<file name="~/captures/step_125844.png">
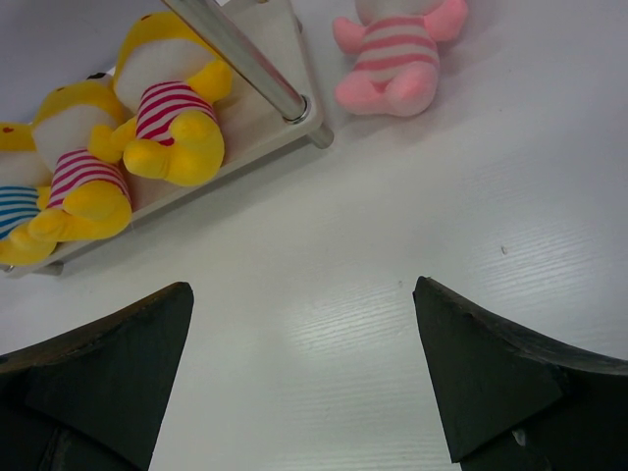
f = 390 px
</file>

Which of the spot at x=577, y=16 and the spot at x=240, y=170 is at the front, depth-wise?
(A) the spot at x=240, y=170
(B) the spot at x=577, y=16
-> (B) the spot at x=577, y=16
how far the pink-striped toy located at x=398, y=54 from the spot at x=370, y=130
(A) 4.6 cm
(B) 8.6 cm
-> (B) 8.6 cm
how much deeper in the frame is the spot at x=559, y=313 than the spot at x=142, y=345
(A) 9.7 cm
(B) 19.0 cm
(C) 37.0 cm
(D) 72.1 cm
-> (B) 19.0 cm
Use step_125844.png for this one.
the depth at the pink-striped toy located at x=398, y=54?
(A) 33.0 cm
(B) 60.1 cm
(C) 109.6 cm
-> (A) 33.0 cm
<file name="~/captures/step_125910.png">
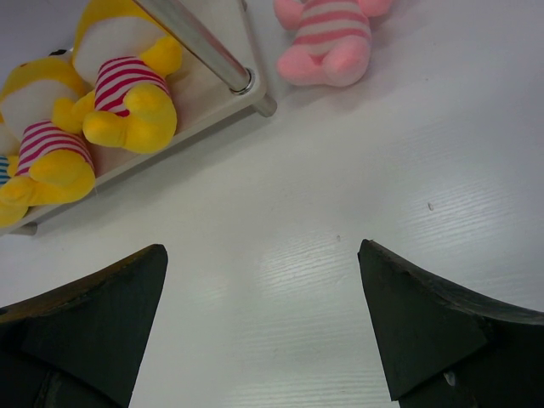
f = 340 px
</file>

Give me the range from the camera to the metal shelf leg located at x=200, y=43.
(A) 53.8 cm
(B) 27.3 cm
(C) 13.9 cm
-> (B) 27.3 cm
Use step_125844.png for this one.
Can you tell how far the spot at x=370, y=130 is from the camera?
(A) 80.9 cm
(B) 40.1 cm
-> (B) 40.1 cm
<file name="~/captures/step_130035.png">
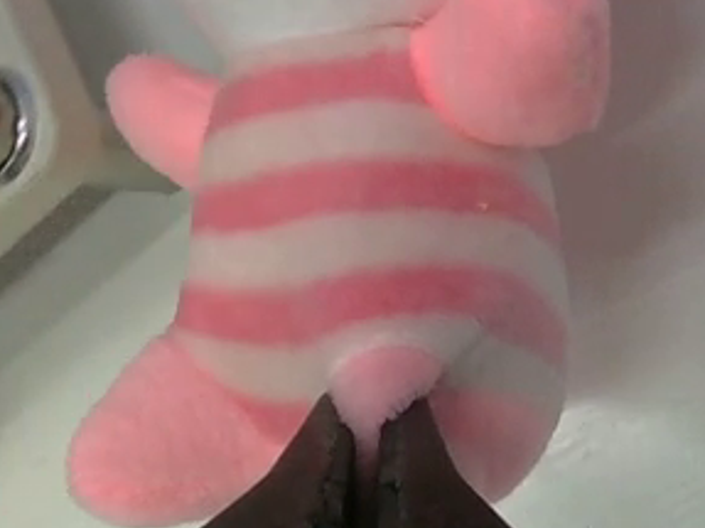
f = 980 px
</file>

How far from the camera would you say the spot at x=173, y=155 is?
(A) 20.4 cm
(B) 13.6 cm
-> (A) 20.4 cm
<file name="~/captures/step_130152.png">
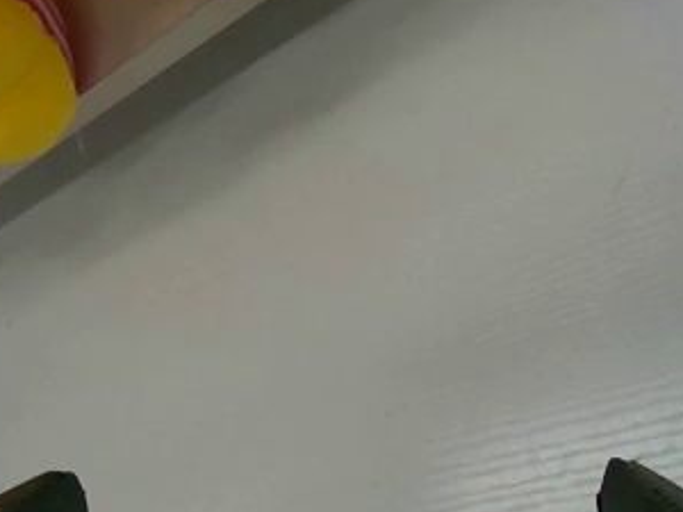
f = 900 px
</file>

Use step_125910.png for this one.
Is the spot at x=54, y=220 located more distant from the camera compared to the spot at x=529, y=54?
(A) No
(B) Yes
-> (B) Yes
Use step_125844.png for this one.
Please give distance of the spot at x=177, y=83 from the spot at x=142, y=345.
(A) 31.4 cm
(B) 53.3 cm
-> (A) 31.4 cm
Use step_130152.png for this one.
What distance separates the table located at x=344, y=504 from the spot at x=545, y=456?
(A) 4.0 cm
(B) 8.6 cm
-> (B) 8.6 cm
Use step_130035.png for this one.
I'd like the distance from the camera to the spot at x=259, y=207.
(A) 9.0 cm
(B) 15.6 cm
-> (B) 15.6 cm
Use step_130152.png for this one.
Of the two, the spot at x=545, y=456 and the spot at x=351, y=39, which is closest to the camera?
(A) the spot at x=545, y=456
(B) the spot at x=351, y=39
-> (A) the spot at x=545, y=456
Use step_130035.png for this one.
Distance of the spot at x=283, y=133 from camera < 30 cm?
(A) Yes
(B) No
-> (A) Yes
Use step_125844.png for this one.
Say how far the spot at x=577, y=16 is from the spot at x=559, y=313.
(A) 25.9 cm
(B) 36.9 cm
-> (A) 25.9 cm
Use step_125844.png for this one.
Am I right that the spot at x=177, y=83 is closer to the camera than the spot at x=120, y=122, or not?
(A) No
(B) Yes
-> (B) Yes
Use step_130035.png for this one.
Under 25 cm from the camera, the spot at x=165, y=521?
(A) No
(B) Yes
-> (B) Yes
